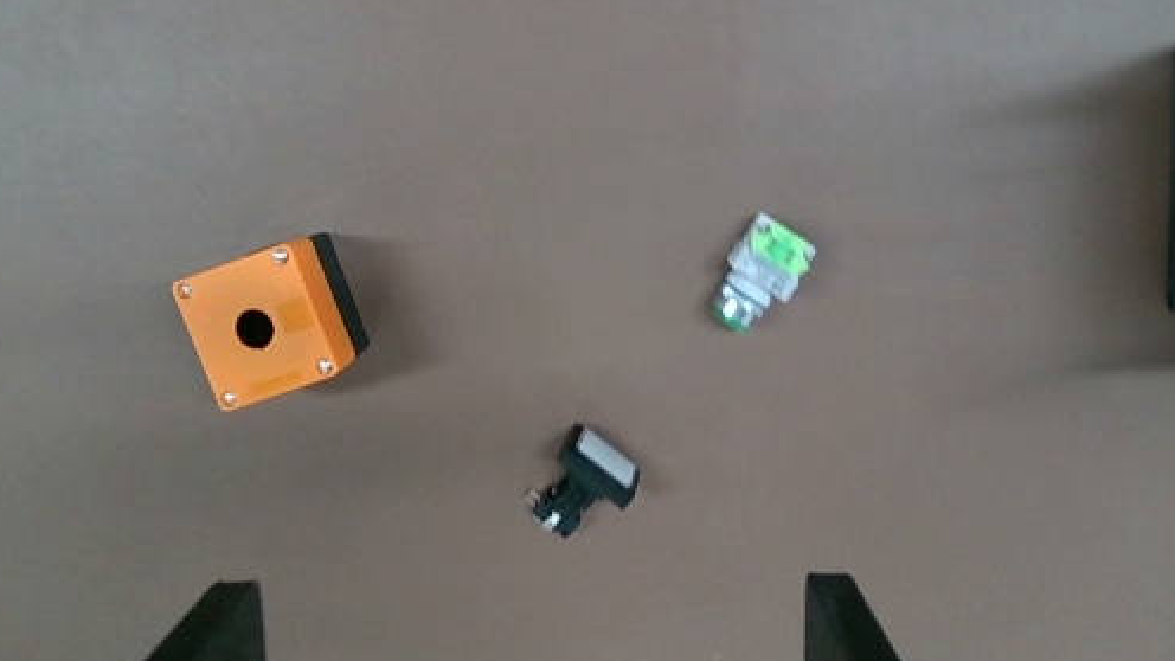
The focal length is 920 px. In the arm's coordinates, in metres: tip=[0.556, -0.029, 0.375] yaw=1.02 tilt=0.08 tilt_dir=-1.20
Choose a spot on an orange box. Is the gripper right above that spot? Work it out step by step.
Orange box: pixel (271, 318)
Spot straight below the gripper: (610, 260)
Offset right in the picture ~ -0.181 m
Offset up in the picture ~ -0.019 m
Picture right, in the arm's axes = (cos(yaw), sin(yaw)) = (cos(1.02), sin(1.02)) = (0.523, 0.852)
Picture up, in the arm's axes = (-sin(yaw), cos(yaw)) = (-0.852, 0.523)
Move = offset right * picture right + offset up * picture up = -0.181 * (0.523, 0.852) + (-0.019) * (-0.852, 0.523) = (-0.078, -0.164) m
Goal = tip + move = (0.556, -0.029) + (-0.078, -0.164) = (0.478, -0.193) m
Distance to move = sqrt((-0.078)**2 + (-0.164)**2) = 0.182 m
Lined up (within 0.02 m)? 0.182 >= 0.02, so no
